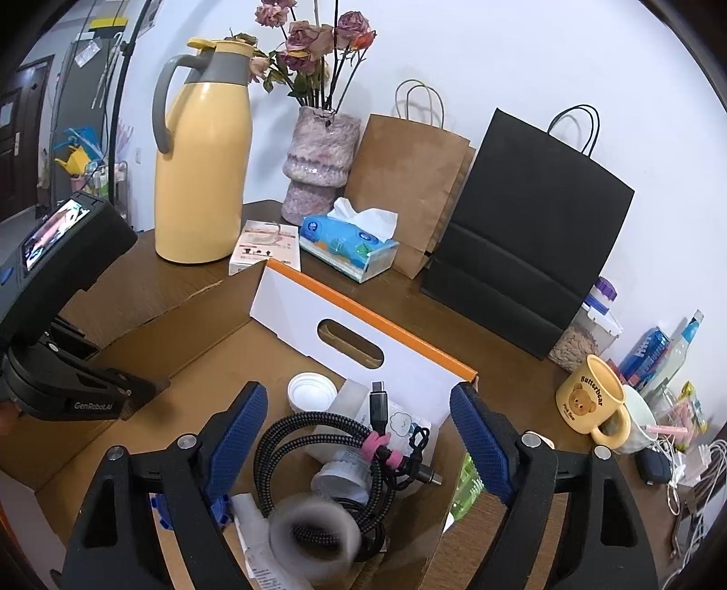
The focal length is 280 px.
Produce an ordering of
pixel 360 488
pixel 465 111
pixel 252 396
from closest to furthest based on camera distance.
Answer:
1. pixel 252 396
2. pixel 360 488
3. pixel 465 111

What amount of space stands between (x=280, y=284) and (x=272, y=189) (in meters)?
0.52

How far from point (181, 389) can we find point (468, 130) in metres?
0.56

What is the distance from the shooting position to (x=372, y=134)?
1.483ft

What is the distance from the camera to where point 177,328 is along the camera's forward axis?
18.6 cm

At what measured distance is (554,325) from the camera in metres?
0.37

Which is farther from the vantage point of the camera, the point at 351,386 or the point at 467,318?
the point at 467,318

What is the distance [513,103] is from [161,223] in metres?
0.59

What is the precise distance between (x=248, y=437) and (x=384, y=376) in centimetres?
16.7

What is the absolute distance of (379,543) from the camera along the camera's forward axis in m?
0.12

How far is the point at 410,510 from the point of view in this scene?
0.15 metres

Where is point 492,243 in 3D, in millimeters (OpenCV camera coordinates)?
(198, -95, 373)

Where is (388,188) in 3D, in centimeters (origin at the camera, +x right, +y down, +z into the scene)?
(5.2, -21.1, 46.1)

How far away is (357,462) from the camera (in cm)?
15.8

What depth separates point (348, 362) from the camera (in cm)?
25.1

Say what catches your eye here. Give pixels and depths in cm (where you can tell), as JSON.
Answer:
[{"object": "open brown cardboard box", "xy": [218, 363], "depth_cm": 23.0}, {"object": "small white spray bottle", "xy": [254, 531], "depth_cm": 11.0}, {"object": "coiled black braided cable", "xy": [318, 435]}]

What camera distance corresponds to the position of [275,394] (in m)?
0.23

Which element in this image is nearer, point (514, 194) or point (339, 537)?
point (339, 537)
